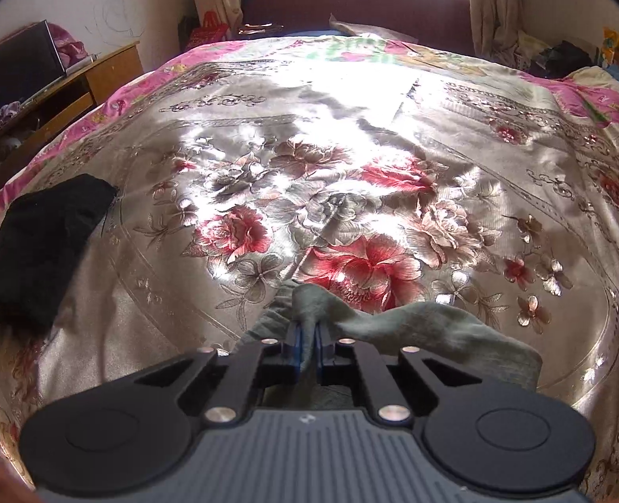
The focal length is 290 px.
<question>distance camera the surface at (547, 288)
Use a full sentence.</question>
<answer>The photo places the surface at (547, 288) at a depth of 22.0cm.</answer>
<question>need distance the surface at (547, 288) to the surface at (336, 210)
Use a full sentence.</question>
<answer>In the real scene, the surface at (547, 288) and the surface at (336, 210) are separated by 23.5cm, point to point.</answer>
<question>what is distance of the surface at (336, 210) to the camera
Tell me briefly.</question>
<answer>From the lens, the surface at (336, 210) is about 29.8cm away.</answer>
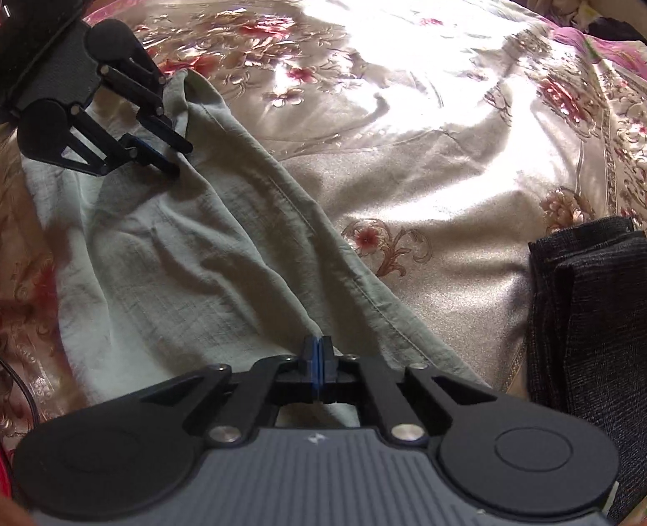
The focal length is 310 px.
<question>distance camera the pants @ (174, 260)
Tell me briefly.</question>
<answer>The photo places the pants @ (174, 260) at a depth of 19.3cm.</answer>
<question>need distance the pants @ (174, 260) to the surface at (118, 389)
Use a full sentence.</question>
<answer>In the real scene, the pants @ (174, 260) and the surface at (118, 389) are separated by 9.3cm, point to point.</answer>
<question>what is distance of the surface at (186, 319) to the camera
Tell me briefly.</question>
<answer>From the lens, the surface at (186, 319) is about 17.9cm away.</answer>
